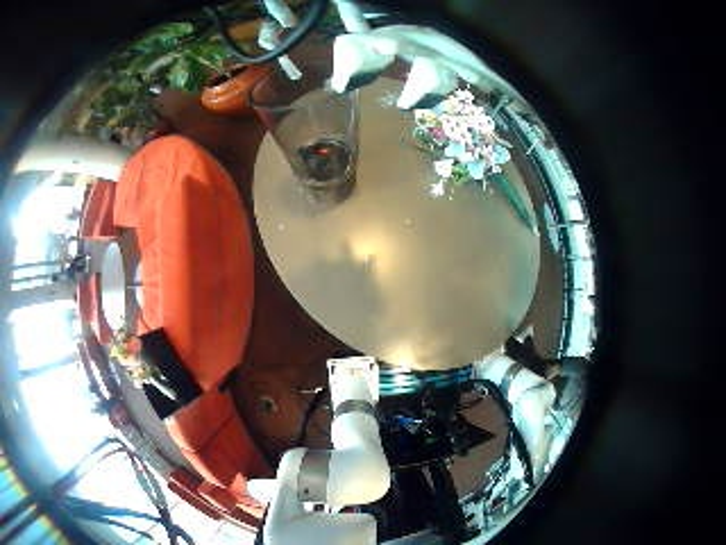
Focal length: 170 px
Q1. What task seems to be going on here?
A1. No clear task is visible, though white robot arms are positioned around a table with a clear glass container and flowers on it.

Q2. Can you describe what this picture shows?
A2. It is a fisheye view of a room with white robot arm parts around a pale table, a clear glass container, flowers, orange seating and green plants.

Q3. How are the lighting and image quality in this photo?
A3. The image is slightly soft with strong fisheye distortion, dark corners and overexposed light on the left.

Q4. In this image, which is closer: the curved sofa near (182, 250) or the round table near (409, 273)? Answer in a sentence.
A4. Between the curved sofa near (182, 250) and the round table near (409, 273), the one closer to the camera is the round table.

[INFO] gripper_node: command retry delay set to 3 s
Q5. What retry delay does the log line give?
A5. 3 s

